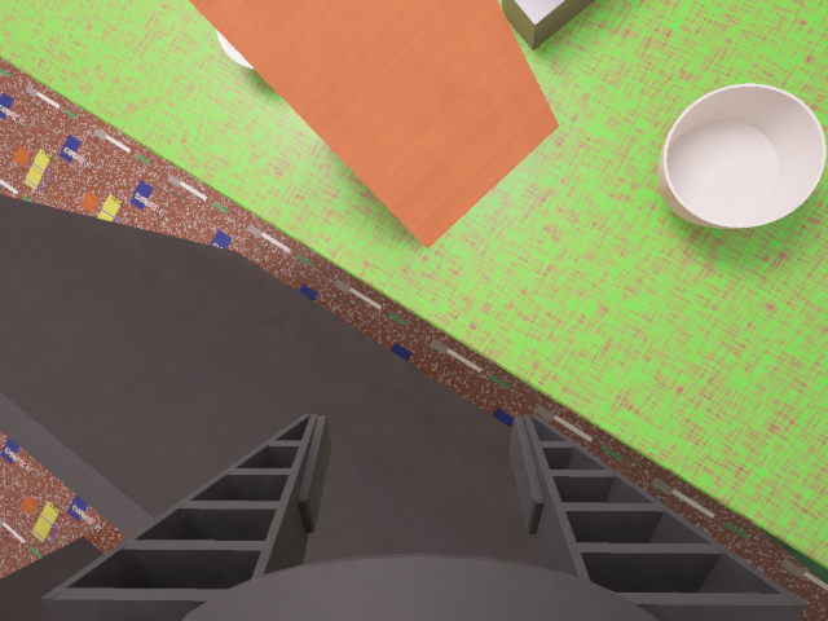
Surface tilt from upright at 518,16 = 1 degree
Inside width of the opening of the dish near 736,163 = 8.7 cm
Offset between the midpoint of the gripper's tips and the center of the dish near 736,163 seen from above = 21.3 cm
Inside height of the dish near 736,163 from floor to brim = 3.4 cm
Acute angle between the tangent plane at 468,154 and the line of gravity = 41 degrees
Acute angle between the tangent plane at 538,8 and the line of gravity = 90 degrees
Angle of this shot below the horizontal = 78 degrees
